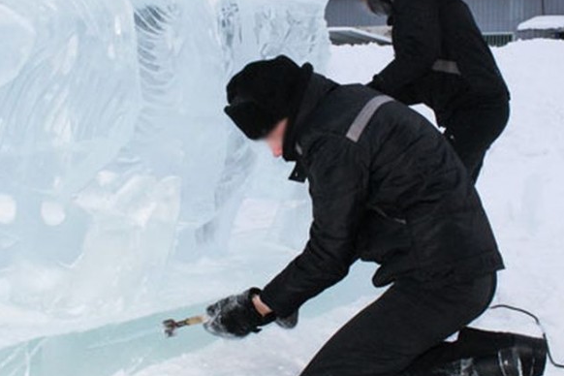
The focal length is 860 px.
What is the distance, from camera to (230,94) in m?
2.42

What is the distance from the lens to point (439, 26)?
3323mm

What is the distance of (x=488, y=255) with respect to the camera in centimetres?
246

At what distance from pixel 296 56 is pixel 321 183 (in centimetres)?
167

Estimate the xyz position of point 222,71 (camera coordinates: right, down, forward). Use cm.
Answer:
(-24, -47, 344)

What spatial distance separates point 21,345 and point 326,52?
2.15 meters

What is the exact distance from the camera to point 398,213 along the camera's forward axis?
2456 mm

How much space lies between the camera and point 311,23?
4.00 meters

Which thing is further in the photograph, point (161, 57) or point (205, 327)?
point (161, 57)

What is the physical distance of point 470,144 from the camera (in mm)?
3363

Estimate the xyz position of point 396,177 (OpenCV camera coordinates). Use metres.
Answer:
(0.31, -0.03, 2.39)

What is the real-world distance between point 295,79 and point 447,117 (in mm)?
1209

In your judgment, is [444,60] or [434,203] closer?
[434,203]

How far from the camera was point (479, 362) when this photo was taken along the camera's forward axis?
256 cm

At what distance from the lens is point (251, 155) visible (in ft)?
12.5

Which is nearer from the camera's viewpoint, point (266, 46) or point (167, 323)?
point (167, 323)

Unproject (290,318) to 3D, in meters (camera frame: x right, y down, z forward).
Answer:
(0.03, 0.42, 2.80)

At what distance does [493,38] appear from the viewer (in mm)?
16625

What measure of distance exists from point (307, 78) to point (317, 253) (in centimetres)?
50

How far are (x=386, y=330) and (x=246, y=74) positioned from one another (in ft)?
2.71

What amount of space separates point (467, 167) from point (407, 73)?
1.44 ft
